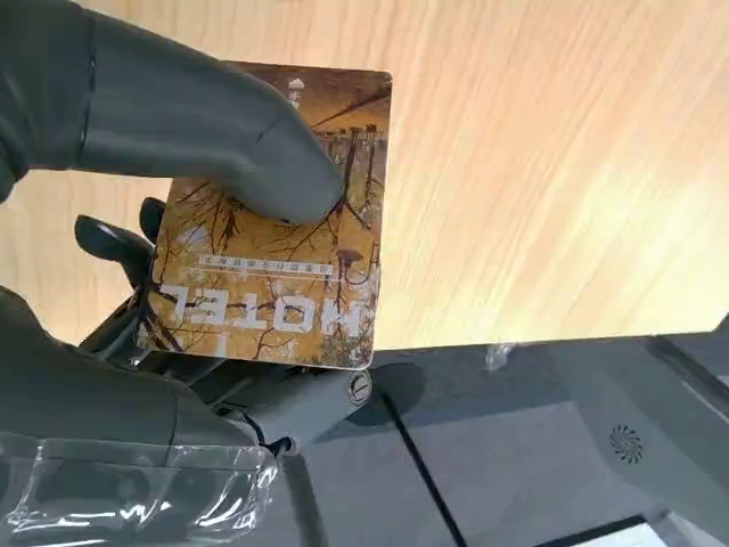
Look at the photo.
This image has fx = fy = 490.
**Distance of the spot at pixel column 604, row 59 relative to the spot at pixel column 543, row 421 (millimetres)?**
around 2069 mm

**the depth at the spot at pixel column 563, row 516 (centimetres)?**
around 271.8 cm

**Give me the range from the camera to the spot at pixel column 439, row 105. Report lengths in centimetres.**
around 23.7 cm

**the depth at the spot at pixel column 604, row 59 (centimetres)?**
around 25.9 cm

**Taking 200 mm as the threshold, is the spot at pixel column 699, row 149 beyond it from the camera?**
yes

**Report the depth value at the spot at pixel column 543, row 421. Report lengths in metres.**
around 2.095 m

